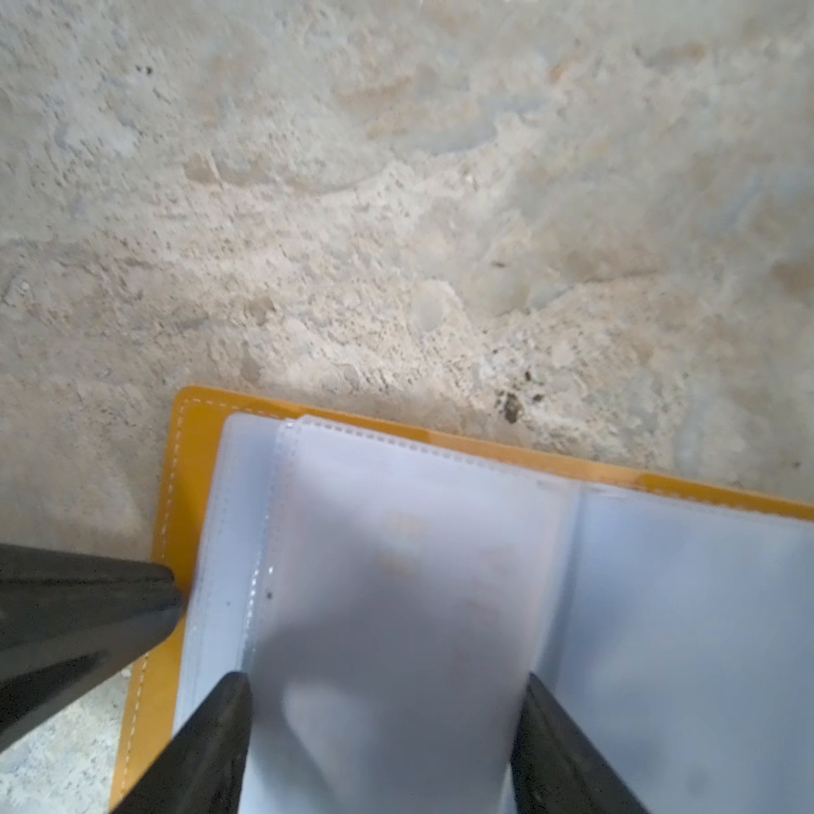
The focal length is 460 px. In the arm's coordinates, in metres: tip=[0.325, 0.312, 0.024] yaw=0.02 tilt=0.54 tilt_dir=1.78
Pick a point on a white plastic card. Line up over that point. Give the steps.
White plastic card: at (404, 572)
Where the gripper would land: (365, 700)
Error right in the image ≈ 0.009 m
Error up in the image ≈ 0.026 m
Image right, in the arm's axes = (cos(yaw), sin(yaw)) = (cos(0.02), sin(0.02)) = (1.000, 0.020)
Image up, in the arm's axes = (-sin(yaw), cos(yaw)) = (-0.020, 1.000)
Move = error right * image right + error up * image up = 0.009 * (1.000, 0.020) + 0.026 * (-0.020, 1.000) = (0.008, 0.026) m
Goal = tip + move = (0.325, 0.312) + (0.008, 0.026) = (0.333, 0.338) m
Distance to move = sqrt(0.008^2 + 0.026^2) = 0.027 m
Lined up to begin with (within 0.02 m)? 0.027 >= 0.02, so no
